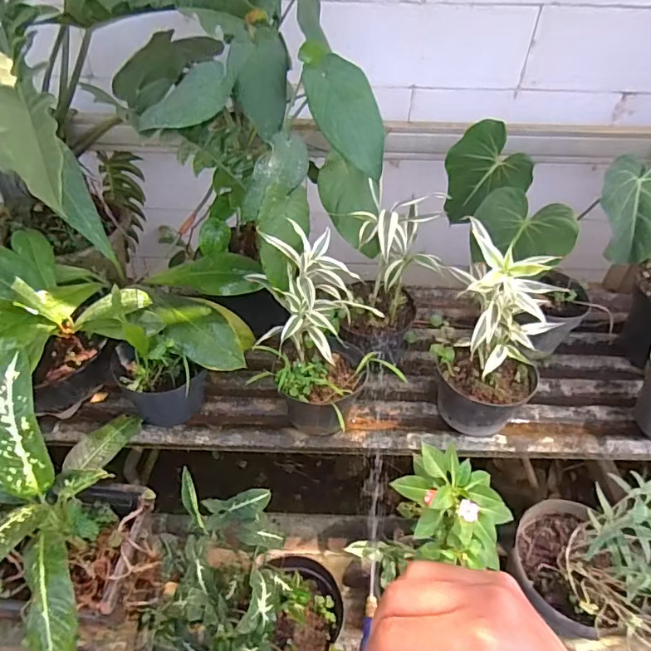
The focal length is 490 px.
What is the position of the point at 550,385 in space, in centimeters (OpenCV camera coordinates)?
(49.0, 13.3, 107.6)

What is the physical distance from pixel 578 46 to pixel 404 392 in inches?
43.98

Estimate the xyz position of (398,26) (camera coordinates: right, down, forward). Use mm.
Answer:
(198, -804, 1366)

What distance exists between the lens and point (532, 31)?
137.0cm

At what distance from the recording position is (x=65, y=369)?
0.916 metres

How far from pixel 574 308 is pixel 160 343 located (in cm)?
84.9

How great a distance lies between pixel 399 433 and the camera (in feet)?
3.129

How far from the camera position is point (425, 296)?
4.235ft

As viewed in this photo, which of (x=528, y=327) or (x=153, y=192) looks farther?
(x=153, y=192)

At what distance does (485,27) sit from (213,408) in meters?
1.232

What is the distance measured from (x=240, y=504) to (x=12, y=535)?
32.9 cm

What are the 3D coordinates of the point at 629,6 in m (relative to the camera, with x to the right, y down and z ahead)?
(0.801, -0.839, 1.341)

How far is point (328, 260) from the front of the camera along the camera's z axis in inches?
30.96

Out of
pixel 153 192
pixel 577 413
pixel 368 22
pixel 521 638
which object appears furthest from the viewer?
pixel 153 192

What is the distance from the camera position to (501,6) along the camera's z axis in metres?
1.332

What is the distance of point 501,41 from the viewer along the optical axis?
138.7 cm

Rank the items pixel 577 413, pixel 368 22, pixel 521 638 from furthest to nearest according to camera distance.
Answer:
pixel 368 22
pixel 577 413
pixel 521 638

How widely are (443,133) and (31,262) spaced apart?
874 mm

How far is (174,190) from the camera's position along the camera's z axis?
1.709m

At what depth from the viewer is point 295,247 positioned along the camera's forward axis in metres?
0.800

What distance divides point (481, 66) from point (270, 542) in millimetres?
1369

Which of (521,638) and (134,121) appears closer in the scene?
(521,638)

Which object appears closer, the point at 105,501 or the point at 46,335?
the point at 46,335
